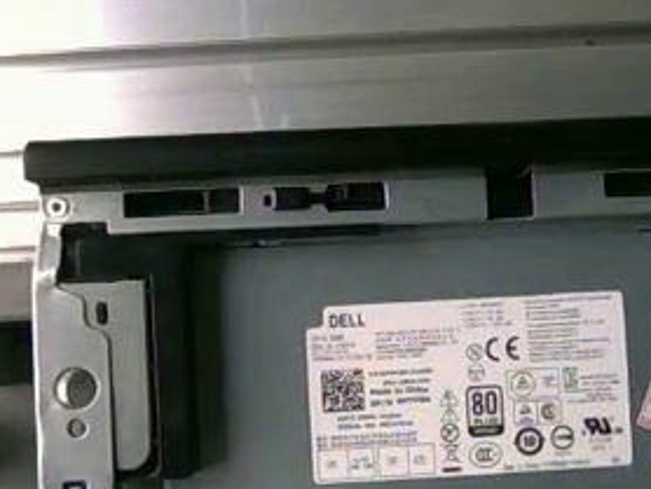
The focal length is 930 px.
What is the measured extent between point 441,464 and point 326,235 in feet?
0.201

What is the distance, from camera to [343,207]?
21.4 centimetres

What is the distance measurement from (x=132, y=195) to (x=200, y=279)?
25 mm

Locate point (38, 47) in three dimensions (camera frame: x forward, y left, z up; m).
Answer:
(0.390, 0.118, 0.081)

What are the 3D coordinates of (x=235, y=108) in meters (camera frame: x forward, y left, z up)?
(0.386, 0.037, 0.056)

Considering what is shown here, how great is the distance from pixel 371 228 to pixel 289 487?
6.5 centimetres

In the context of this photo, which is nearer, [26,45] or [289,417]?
[289,417]

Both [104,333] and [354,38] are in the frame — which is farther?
[354,38]

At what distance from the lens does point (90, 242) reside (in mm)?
215

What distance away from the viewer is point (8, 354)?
350 mm

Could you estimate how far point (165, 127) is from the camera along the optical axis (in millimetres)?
386

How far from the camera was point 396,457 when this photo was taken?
0.720 feet

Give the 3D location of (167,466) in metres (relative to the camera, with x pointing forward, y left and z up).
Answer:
(0.212, 0.036, -0.051)

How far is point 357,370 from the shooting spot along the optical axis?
221 millimetres

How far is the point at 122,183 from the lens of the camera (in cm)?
21.6

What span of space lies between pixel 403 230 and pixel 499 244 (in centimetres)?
2.4

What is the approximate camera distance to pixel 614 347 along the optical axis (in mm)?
220

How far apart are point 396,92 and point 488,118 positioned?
0.128 feet

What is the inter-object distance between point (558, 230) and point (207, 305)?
0.086m

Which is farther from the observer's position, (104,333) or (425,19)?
(425,19)

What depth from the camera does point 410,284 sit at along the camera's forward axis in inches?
8.75
